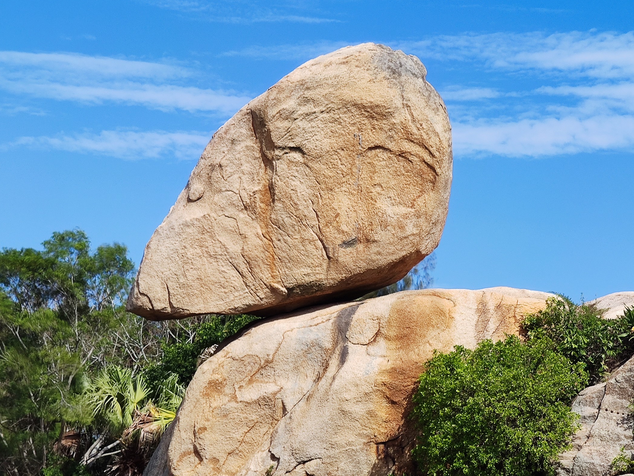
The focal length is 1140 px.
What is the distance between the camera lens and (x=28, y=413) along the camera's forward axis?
37.1m

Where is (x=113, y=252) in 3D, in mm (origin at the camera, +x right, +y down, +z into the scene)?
(-8805, 629, 49970)

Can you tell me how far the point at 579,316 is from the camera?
79.9ft

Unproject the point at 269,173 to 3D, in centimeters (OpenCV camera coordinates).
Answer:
(-104, -143, 2530)

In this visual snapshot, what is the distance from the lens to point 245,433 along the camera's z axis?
2381cm

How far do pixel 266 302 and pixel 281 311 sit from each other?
90cm

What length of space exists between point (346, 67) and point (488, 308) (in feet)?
20.0

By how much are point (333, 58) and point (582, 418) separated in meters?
9.41

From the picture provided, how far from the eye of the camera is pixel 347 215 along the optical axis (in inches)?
983

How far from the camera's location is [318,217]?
2504 centimetres

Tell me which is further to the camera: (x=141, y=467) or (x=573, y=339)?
(x=141, y=467)

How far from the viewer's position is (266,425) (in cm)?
2379

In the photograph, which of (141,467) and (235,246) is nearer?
(235,246)

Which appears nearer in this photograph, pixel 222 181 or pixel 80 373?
pixel 222 181

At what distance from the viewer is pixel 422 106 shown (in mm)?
25164

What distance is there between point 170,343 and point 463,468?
21.5 metres

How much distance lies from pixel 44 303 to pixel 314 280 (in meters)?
26.5

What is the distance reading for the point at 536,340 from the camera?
2343cm

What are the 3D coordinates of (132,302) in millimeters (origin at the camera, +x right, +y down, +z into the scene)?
(-4097, 1451, 25634)

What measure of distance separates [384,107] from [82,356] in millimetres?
19624

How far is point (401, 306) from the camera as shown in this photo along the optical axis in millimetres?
23836
